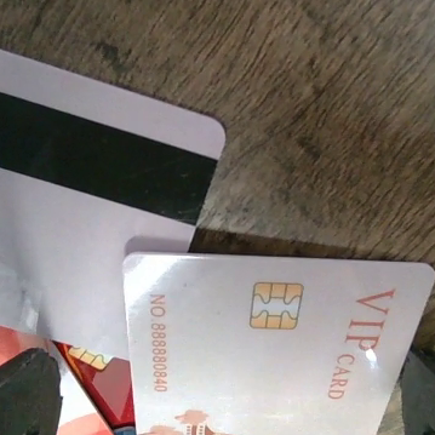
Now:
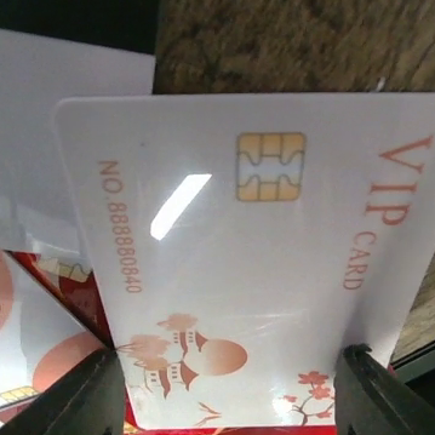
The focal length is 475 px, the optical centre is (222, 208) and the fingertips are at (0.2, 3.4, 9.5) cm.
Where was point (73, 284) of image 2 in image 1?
[93, 370]
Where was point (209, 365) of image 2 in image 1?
out of view
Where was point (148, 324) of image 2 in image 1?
[167, 417]
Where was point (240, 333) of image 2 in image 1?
[242, 430]
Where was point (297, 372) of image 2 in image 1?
out of view
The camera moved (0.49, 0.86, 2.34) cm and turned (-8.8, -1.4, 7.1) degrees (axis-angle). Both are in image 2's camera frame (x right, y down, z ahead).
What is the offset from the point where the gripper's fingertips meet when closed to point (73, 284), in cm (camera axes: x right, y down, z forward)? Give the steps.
Match in image 1: (93, 370)
Lens distortion: small
Without the rotation = (93, 370) rotated by (8.8, 1.4, -7.1) degrees = (126, 305)
Disparity in x = 126 - 73 = 53 px
Pixels from centre = 126 - 222 = -96 px
Depth = (focal length · move right - pixels from centre · move ahead) / disparity = (475 · 0.49 - (-96) · 2.34) / 53 = (232.75 - (-224.64)) / 53 = 457.39 / 53 = 8.6 cm
Right of the camera = (x - centre x) · depth / focal length = (73 - 222) · 8.6 / 475 = -2.7 cm
Down from the camera = (y - centre y) · depth / focal length = (284 - 208) · 8.6 / 475 = 1.4 cm
From the fingertips = (right, down, depth) - fingertips = (-2.7, 1.4, 8.6) - (0.2, 3.4, 9.5) = (-2.9, -2.0, -0.9) cm
Would the fingertips close on that exact spot? no
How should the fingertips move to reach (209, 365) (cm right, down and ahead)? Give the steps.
Match in image 1: out of view, so can't triangulate
Depth by eye ≈ 9.2 cm
Right of the camera = (x - centre x) · depth / focal length = (209 - 222) · 9.2 / 475 = -0.3 cm
Down from the camera = (y - centre y) · depth / focal length = (365 - 208) · 9.2 / 475 = 3.0 cm
From the fingertips = (right, down, depth) - fingertips = (-0.3, 3.0, 9.2) - (0.2, 3.4, 9.5) = (-0.5, -0.4, -0.3) cm
Would the fingertips close on that exact spot? yes
